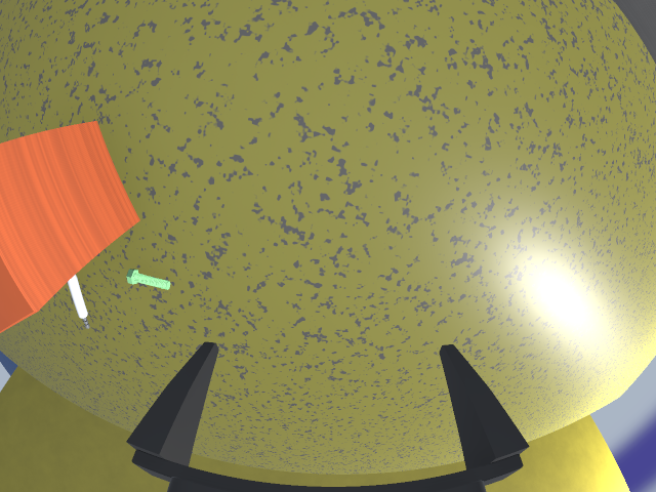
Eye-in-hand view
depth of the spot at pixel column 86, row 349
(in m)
0.160 m.
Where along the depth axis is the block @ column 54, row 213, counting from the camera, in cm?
6.1 cm.
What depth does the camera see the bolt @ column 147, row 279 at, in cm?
12.1 cm.
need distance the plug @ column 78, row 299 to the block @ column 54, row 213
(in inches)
4.3 in.
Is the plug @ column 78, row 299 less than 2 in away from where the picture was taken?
No.
